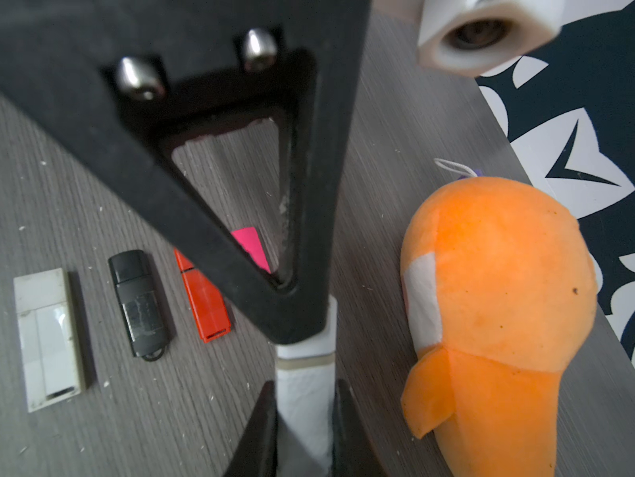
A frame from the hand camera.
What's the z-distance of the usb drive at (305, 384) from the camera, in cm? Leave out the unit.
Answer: 7.7
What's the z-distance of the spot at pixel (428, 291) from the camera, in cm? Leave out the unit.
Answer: 15.9
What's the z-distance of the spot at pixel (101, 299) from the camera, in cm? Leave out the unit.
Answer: 13.4
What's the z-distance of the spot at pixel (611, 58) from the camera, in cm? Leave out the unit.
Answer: 30.7
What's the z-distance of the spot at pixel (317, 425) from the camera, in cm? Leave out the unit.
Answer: 7.9
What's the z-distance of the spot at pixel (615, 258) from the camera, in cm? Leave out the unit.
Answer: 34.2
